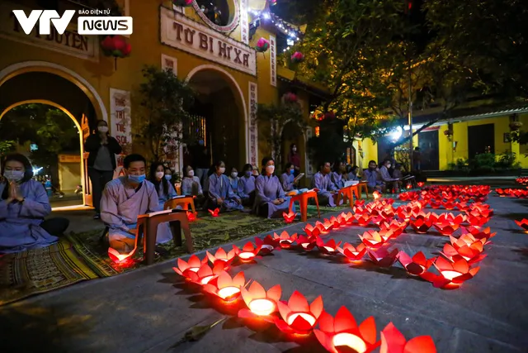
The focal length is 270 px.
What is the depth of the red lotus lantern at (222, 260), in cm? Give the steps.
Edges: (206, 255), (235, 255)
Physical size ≈ 26.3 cm
Apparent size = 235 - 206 = 29 px
Depth = focal length · physical size / apparent size = 270 · 26.3 / 29 = 244.9 cm
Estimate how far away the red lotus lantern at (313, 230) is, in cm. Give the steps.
Edges: (303, 230), (320, 230)
Physical size ≈ 20.2 cm
Apparent size = 320 - 303 = 17 px
Depth = focal length · physical size / apparent size = 270 · 20.2 / 17 = 320.8 cm
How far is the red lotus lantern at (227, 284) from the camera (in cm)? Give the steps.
Edges: (204, 285), (244, 285)
Physical size ≈ 28.1 cm
Apparent size = 244 - 204 = 40 px
Depth = focal length · physical size / apparent size = 270 · 28.1 / 40 = 189.7 cm
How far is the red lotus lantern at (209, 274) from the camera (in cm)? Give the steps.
Edges: (194, 283), (221, 263)
Physical size ≈ 25.9 cm
Apparent size = √((221 - 194)² + (283 - 263)²) = 34 px
Depth = focal length · physical size / apparent size = 270 · 25.9 / 34 = 205.7 cm
